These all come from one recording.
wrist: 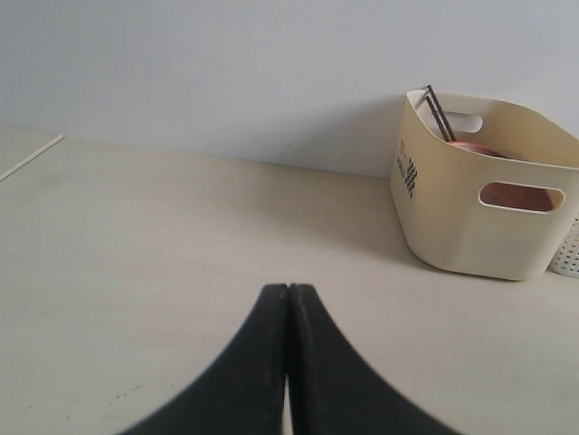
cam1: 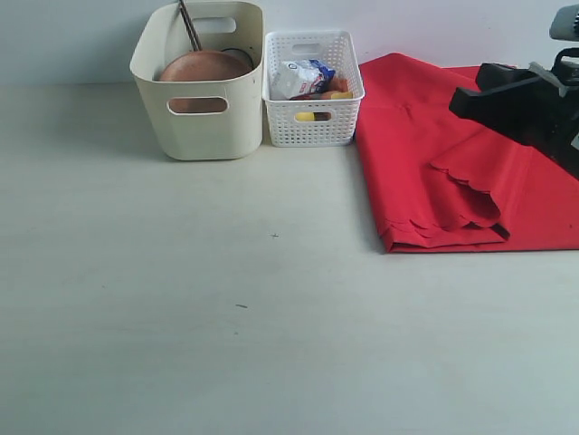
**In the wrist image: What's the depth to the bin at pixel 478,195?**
Around 0.437 meters.

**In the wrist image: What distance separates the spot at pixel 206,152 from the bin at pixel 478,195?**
roughly 0.413 meters

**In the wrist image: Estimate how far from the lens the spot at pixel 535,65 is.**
The spot at pixel 535,65 sits about 0.602 meters away.

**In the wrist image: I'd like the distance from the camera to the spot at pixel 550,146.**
The depth is 0.548 meters.

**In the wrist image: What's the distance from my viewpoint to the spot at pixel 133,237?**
Around 0.482 meters.

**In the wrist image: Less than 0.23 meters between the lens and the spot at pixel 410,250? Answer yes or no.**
no

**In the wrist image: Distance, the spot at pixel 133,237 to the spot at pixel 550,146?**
0.502 meters

